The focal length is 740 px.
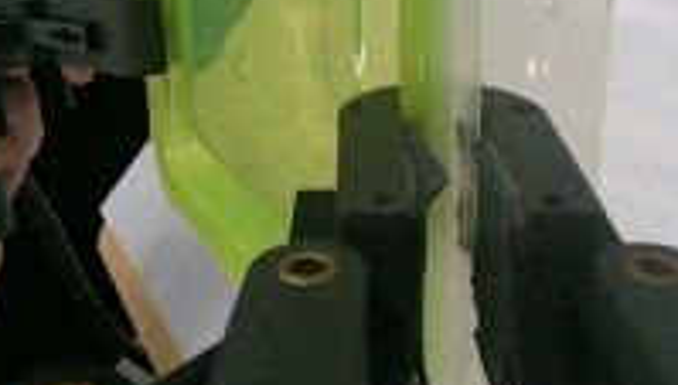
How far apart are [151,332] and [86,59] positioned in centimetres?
22.2

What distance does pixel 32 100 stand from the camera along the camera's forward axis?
0.29m

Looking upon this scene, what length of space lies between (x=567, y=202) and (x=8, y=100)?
25.5 cm

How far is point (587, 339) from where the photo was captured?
0.07 meters

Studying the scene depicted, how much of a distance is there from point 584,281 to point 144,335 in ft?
1.30

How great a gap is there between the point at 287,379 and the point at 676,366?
29mm

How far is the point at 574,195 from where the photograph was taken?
77 millimetres

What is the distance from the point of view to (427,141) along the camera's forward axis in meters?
0.10

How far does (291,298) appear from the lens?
0.07 m

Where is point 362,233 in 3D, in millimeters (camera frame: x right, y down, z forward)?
(3, 4, 77)

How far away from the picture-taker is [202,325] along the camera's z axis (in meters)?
0.40

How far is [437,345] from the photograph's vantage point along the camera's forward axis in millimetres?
100

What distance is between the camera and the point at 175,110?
25.9 centimetres

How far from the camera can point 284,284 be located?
6.9 cm

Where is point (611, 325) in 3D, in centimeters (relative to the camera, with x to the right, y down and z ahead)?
(2.3, 1.1, 6.4)

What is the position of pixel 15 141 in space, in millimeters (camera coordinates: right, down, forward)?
(-126, -20, 294)
